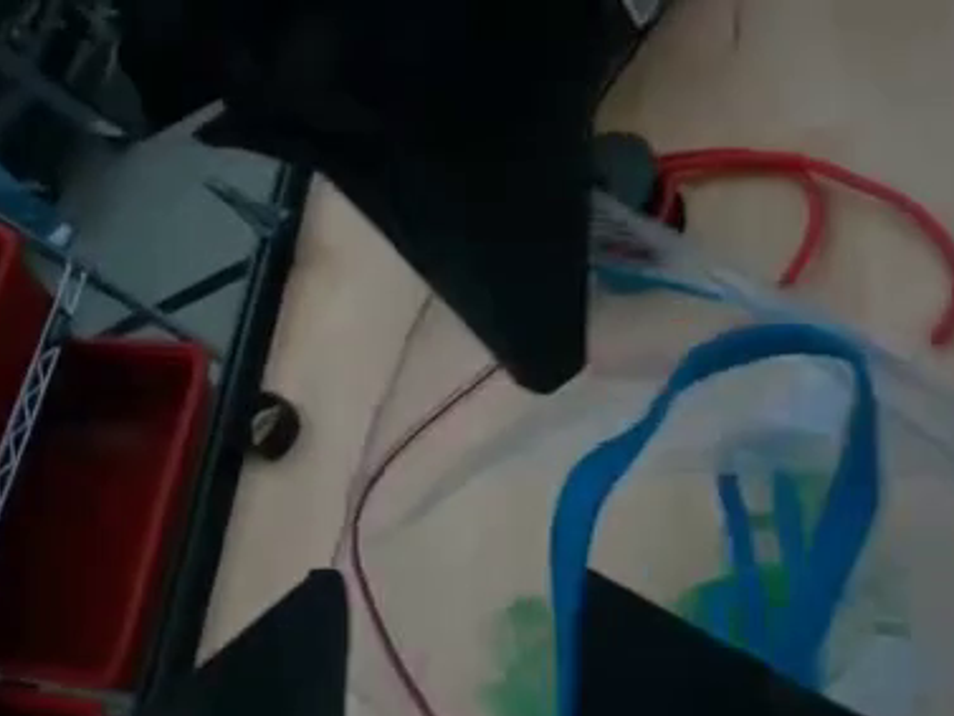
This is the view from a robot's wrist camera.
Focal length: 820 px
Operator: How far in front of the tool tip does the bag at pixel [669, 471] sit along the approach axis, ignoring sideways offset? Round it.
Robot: ~19 centimeters.
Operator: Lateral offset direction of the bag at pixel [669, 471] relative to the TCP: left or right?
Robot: Right.
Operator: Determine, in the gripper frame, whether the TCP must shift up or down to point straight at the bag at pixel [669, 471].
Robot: Down.
